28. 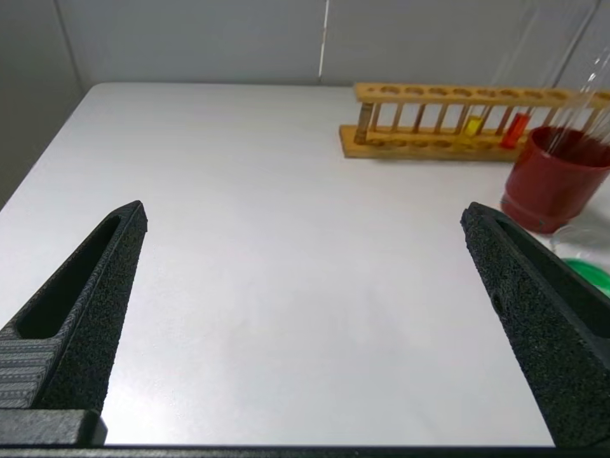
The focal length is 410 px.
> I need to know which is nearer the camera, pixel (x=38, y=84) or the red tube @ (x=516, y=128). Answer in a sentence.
Comparing pixel (x=38, y=84) with the red tube @ (x=516, y=128), the nearer to the camera is the red tube @ (x=516, y=128).
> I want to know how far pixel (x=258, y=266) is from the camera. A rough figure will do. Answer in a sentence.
Pixel (x=258, y=266) is at a depth of 39 centimeters.
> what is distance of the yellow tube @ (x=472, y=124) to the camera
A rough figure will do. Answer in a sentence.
In this image, the depth of the yellow tube @ (x=472, y=124) is roughly 55 centimeters.
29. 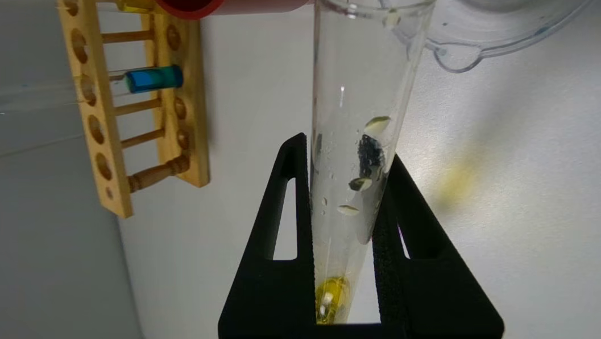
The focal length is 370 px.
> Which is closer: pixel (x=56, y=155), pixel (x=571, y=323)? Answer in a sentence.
In the depth comparison of pixel (x=56, y=155) and pixel (x=571, y=323), the closer one is pixel (x=571, y=323).
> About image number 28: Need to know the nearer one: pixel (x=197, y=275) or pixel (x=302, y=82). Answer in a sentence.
In the comparison between pixel (x=197, y=275) and pixel (x=302, y=82), the closer to the camera is pixel (x=197, y=275).
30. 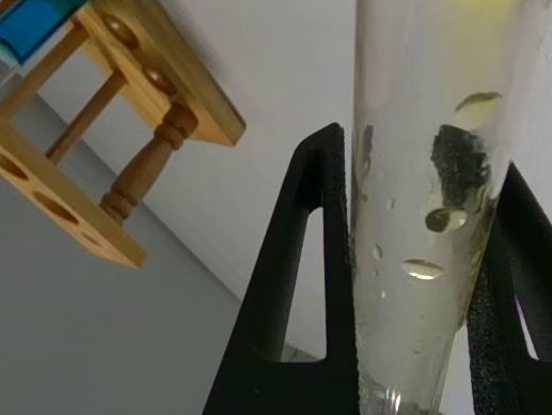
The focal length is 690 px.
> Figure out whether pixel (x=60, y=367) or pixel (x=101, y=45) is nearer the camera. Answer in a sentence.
Pixel (x=101, y=45) and pixel (x=60, y=367) differ in depth, and the closer of them is pixel (x=101, y=45).
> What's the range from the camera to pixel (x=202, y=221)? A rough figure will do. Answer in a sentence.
Seen from the camera, pixel (x=202, y=221) lies at a depth of 54 centimeters.
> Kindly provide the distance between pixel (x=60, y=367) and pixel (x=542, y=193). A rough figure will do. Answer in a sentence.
Measured in 3D, the distance from pixel (x=60, y=367) to pixel (x=542, y=193) is 44 centimeters.
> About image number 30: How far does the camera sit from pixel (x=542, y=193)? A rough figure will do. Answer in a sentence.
The camera's distance to pixel (x=542, y=193) comes out to 24 centimeters.
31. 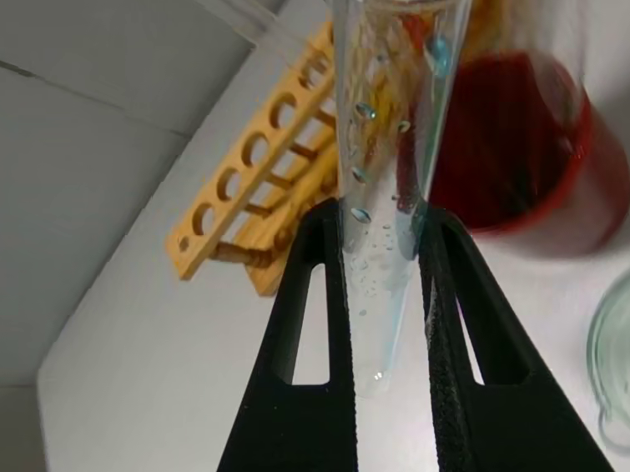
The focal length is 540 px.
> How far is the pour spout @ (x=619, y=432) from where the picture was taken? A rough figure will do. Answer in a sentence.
The estimated depth of the pour spout @ (x=619, y=432) from the camera is 24 centimeters.
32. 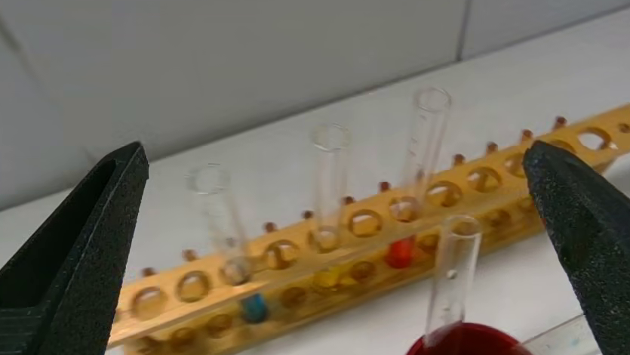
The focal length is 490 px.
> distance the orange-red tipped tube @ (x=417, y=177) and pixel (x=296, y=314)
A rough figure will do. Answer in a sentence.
The segment joining the orange-red tipped tube @ (x=417, y=177) and pixel (x=296, y=314) has a length of 15 centimeters.
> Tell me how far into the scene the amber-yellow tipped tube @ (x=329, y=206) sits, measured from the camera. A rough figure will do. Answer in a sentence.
The distance between the lens and the amber-yellow tipped tube @ (x=329, y=206) is 28 centimeters.
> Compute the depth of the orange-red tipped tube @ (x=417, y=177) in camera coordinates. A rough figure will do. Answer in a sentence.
The estimated depth of the orange-red tipped tube @ (x=417, y=177) from the camera is 29 centimeters.
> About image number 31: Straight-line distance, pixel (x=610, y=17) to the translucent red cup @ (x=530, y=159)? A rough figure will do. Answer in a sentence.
Between pixel (x=610, y=17) and the translucent red cup @ (x=530, y=159), the distance is 10 centimeters.
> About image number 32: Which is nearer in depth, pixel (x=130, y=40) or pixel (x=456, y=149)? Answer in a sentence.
Checking pixel (x=130, y=40) against pixel (x=456, y=149), the one with less depth is pixel (x=130, y=40).
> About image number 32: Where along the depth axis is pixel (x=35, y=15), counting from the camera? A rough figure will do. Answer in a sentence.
Pixel (x=35, y=15) sits 36 centimeters from the camera.
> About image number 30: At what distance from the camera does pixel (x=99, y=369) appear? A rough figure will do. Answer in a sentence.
The range from the camera to pixel (x=99, y=369) is 60 centimeters.
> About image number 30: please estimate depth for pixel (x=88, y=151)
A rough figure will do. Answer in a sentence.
The range from the camera to pixel (x=88, y=151) is 55 centimeters.
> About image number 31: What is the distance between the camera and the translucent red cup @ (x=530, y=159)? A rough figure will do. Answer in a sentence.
The translucent red cup @ (x=530, y=159) sits 26 centimeters from the camera.
